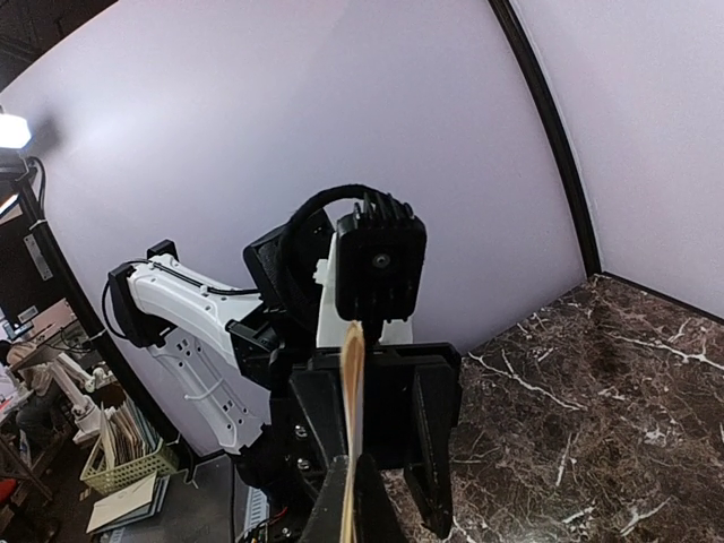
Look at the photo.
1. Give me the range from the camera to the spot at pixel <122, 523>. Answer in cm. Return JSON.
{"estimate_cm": 60.7}
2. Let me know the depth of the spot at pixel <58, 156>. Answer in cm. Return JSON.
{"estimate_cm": 57.4}
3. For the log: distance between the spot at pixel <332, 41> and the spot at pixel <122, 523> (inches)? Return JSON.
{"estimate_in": 41.3}
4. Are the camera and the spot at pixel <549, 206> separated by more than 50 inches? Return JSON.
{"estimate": false}
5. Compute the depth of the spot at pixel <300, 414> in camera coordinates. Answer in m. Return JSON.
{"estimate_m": 0.167}
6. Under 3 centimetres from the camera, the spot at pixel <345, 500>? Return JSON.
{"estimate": false}
